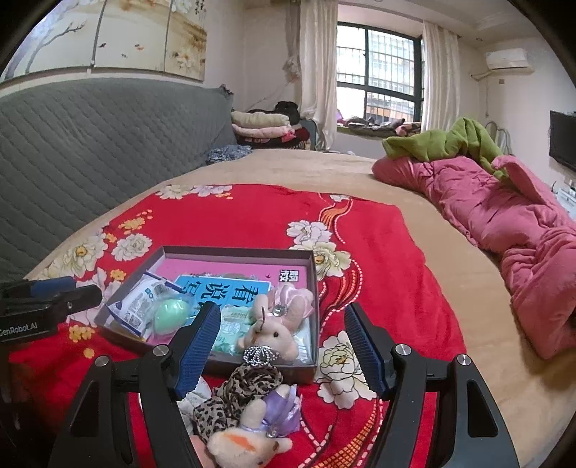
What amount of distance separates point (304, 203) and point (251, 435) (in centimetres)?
56.6

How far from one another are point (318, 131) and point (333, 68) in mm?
854

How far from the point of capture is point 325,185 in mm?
835

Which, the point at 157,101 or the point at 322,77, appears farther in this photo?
the point at 322,77

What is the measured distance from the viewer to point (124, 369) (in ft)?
0.198

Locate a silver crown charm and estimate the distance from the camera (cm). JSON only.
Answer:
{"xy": [260, 355], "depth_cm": 18.1}

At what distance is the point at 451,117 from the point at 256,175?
9.470 feet

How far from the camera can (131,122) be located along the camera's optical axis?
67.4 cm

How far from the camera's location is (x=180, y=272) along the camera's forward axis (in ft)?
1.226

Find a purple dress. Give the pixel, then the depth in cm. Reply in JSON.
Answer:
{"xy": [280, 412], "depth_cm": 15.1}

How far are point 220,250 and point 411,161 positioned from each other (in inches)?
35.90

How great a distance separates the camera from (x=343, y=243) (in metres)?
0.451

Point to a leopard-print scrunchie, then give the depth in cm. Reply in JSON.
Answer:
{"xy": [239, 394], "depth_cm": 16.2}

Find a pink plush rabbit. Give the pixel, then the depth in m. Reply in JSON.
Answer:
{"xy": [275, 333], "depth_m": 0.200}

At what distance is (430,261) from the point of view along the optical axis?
418 millimetres

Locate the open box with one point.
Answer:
(313, 288)

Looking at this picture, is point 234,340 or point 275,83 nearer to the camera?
point 234,340

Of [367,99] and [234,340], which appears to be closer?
[234,340]

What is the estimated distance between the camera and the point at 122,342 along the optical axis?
211 millimetres

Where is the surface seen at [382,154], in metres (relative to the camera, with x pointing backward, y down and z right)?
(-2.509, -1.196, 1.271)

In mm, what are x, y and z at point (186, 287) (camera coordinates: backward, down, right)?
(-338, 67, -161)

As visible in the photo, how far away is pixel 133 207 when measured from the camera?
0.598 meters
